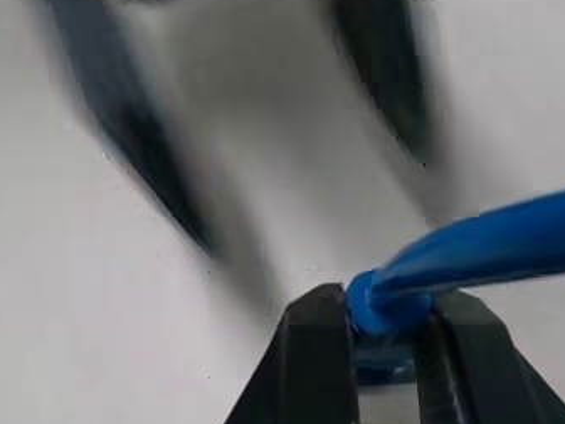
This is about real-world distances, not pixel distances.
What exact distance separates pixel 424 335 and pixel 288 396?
0.021 metres

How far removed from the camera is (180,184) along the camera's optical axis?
0.126 meters

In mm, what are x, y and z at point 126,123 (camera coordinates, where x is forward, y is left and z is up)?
(125, 29, 16)

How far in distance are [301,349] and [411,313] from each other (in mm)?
14

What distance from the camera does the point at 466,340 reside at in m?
0.074

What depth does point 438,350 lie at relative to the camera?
0.075 m

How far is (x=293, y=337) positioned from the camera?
0.254ft

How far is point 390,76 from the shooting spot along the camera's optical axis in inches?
5.47

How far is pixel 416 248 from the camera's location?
6.1cm

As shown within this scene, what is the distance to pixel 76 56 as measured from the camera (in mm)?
130

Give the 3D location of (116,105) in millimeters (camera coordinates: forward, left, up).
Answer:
(125, 31, 20)

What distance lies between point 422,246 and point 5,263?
14.4 cm

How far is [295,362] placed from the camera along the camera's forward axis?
0.073m

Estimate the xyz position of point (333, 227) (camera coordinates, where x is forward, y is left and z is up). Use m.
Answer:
(0.170, -0.013, -0.004)

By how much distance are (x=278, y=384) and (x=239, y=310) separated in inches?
3.54

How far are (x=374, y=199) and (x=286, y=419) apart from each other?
0.366 ft

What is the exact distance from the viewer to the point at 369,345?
8.7 centimetres

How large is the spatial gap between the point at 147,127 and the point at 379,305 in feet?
0.216
